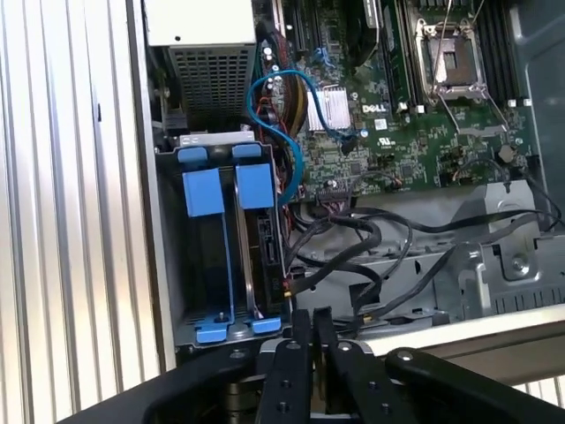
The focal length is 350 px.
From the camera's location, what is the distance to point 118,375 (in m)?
0.327

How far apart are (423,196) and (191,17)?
0.297m

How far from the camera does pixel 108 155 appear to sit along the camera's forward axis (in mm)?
348

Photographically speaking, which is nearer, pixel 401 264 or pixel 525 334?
pixel 525 334

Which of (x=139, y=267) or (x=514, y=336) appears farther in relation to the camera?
(x=139, y=267)

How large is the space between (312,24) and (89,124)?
25.2 centimetres

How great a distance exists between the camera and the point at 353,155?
36.6 cm

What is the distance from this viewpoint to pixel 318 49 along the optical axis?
0.352m

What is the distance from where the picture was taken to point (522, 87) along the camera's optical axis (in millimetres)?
400

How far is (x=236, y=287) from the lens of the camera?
23.8 cm

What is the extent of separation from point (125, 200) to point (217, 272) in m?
0.117

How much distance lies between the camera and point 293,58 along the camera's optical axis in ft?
1.191

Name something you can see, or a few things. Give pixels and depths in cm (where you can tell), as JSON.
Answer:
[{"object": "disk", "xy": [255, 187], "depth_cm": 20.8}, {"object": "blue cable", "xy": [297, 165]}, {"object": "motherboard", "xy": [387, 132], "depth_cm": 37.5}]

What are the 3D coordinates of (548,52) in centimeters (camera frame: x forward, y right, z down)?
(38.1, 29.4, -18.1)

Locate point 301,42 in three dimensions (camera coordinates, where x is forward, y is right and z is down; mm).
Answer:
(361, 20, -180)

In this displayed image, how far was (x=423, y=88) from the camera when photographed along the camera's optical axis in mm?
384

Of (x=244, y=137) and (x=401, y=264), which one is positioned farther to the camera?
(x=401, y=264)

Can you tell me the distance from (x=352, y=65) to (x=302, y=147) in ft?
0.319
